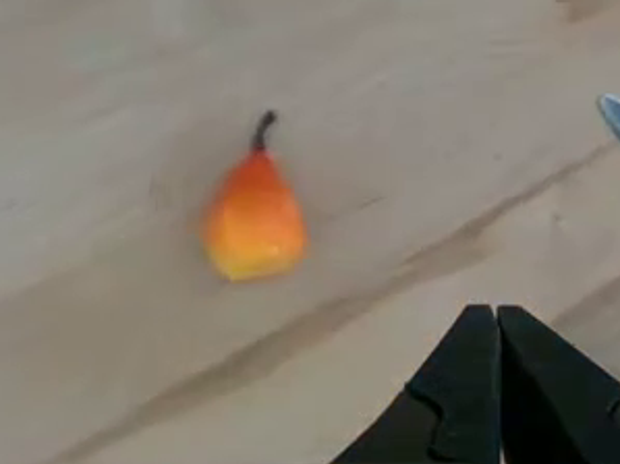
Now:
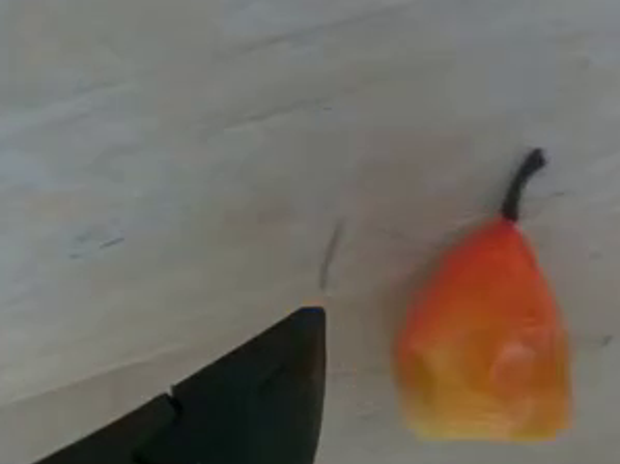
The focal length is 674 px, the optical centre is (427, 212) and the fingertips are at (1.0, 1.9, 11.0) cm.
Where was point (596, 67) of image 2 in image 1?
[298, 58]
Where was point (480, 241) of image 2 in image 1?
[243, 165]
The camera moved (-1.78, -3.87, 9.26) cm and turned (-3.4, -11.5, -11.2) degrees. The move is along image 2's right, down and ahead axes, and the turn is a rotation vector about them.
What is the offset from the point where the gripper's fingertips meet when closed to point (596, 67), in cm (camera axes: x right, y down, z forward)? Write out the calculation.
In image 1: (298, 58)
Lens distortion: small
Without the rotation = (298, 58) rotated by (3.4, 11.5, 11.2) degrees = (469, 9)
Shift in x = 469 - 596 = -127 px
Pixels from centre = 469 - 427 = 42 px
Depth = (focal length · move right - pixels from centre · move ahead) / shift = (674 · (-1.78) - 42 · 9.26) / (-127) = (-1199.72 - 388.92) / (-127) = -1588.64 / (-127) = 12.5 cm
Right of the camera = (x - centre x) · depth / focal length = (596 - 427) · 12.5 / 674 = 3.1 cm
Down from the camera = (y - centre y) · depth / focal length = (67 - 212) · 12.5 / 674 = -2.7 cm
Offset = (right, down, depth) - fingertips = (3.1, -2.7, 12.5) - (1.0, 1.9, 11.0) = (2.1, -4.6, 1.5) cm
Between the fingers? no
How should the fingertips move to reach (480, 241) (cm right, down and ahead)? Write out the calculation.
In image 1: (243, 165)
Lens distortion: small
Without the rotation = (243, 165) rotated by (3.4, 11.5, 11.2) degrees = (397, 106)
Shift in y = 106 - 241 = -135 px
Pixels from centre = 106 - 212 = -106 px
Depth = (focal length · move down - pixels from centre · move ahead) / shift = (674 · (-3.87) - (-106) · 9.26) / (-135) = (-2608.38 - (-981.56)) / (-135) = -1626.82 / (-135) = 12.1 cm
Right of the camera = (x - centre x) · depth / focal length = (480 - 427) · 12.1 / 674 = 1.0 cm
Down from the camera = (y - centre y) · depth / focal length = (241 - 212) · 12.1 / 674 = 0.5 cm
Offset = (right, down, depth) - fingertips = (1.0, 0.5, 12.1) - (1.0, 1.9, 11.0) = (0.0, -1.4, 1.1) cm
Between the fingers? no
